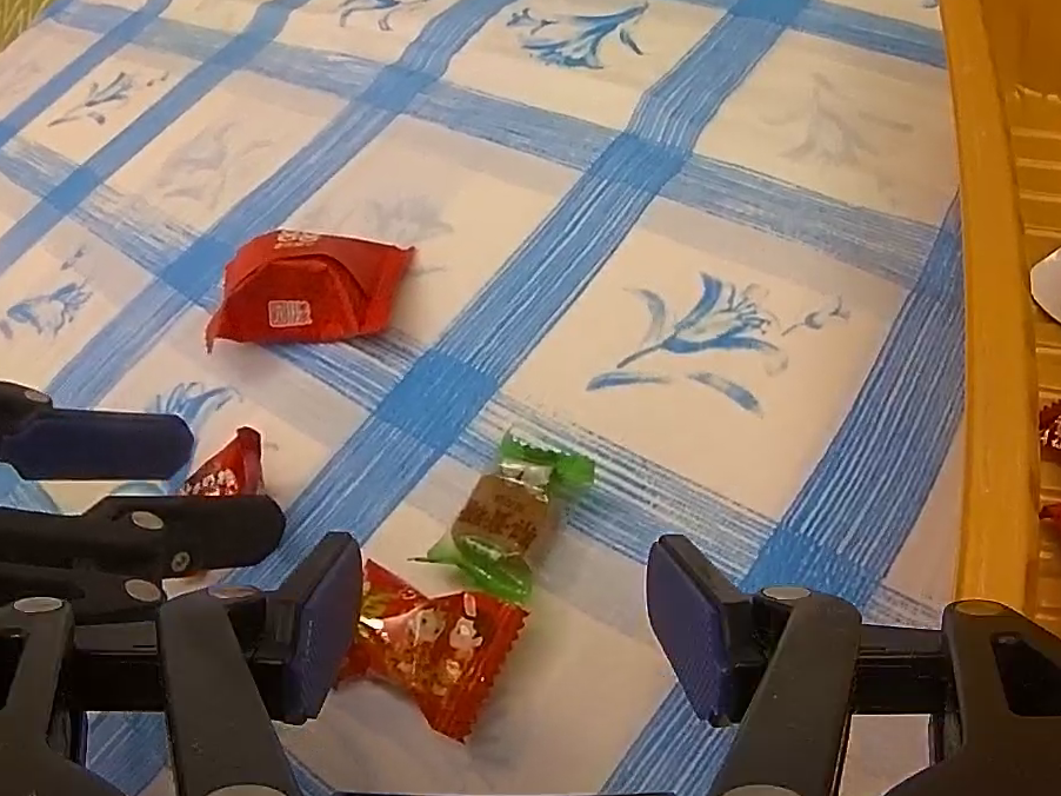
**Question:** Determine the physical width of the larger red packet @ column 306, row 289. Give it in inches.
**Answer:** 1.4 in

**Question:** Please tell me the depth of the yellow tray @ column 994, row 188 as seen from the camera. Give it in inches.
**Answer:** 6.6 in

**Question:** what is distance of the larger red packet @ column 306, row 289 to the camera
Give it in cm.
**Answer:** 26.9 cm

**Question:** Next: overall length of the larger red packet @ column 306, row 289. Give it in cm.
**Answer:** 5.8 cm

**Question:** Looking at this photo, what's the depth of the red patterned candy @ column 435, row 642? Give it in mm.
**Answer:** 187 mm

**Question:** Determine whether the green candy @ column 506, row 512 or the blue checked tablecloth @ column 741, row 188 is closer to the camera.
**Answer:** the green candy

